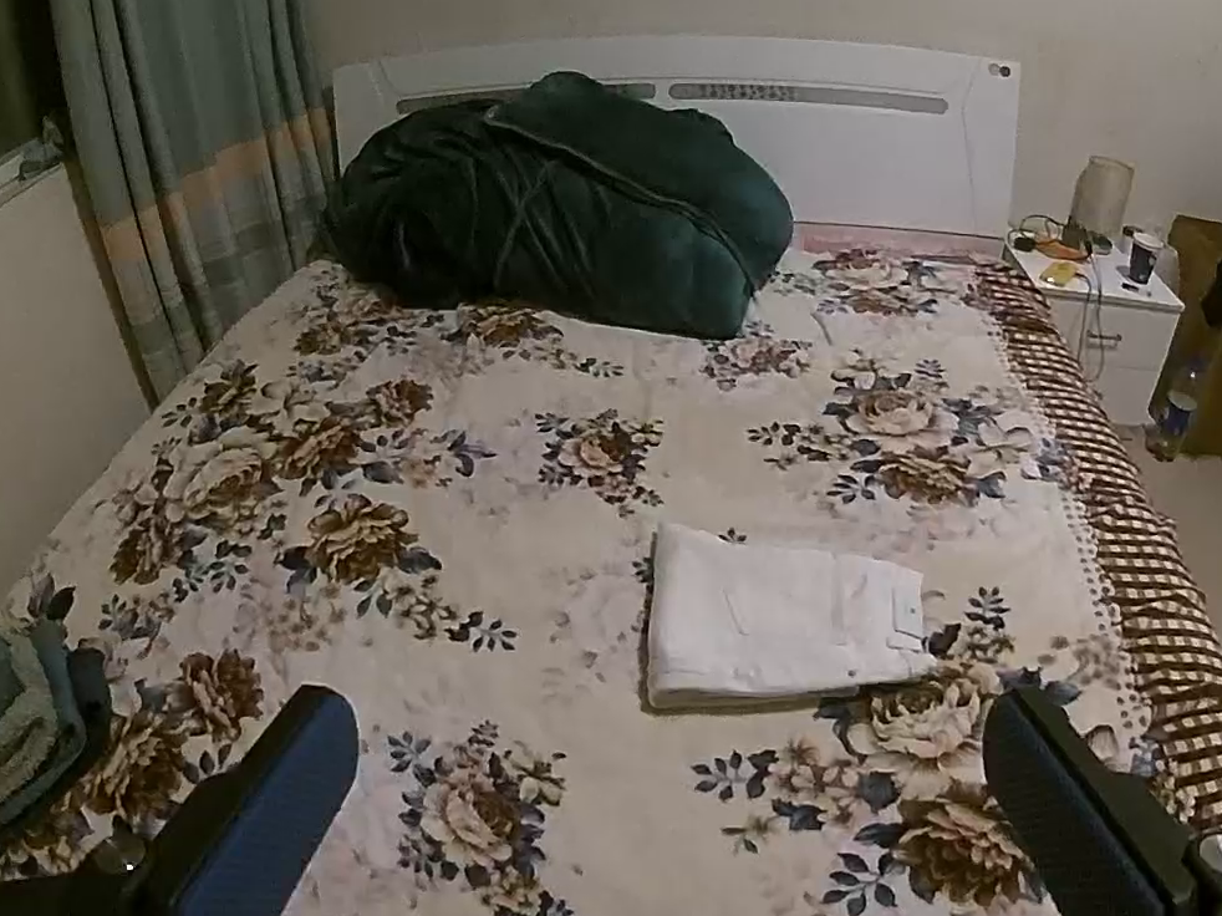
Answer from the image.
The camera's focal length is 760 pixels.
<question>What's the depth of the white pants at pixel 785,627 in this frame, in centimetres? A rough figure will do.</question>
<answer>The white pants at pixel 785,627 sits about 78 centimetres away.</answer>
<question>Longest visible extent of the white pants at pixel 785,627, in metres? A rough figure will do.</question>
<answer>That's around 0.30 metres.</answer>
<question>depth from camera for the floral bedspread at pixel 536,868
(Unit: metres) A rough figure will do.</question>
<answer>That's 0.58 metres.</answer>
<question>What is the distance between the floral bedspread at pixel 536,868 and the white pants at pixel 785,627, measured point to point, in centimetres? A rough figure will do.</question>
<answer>My estimate is 36 centimetres.</answer>
